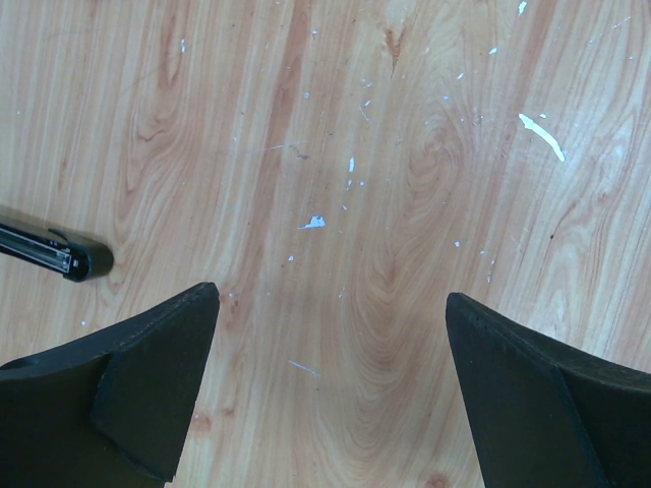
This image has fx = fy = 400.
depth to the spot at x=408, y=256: 9.3 inches
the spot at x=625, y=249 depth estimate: 8.0 inches
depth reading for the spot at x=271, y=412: 10.4 inches
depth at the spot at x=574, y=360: 3.3 inches
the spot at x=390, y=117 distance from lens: 9.3 inches
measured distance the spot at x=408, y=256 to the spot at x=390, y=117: 3.3 inches
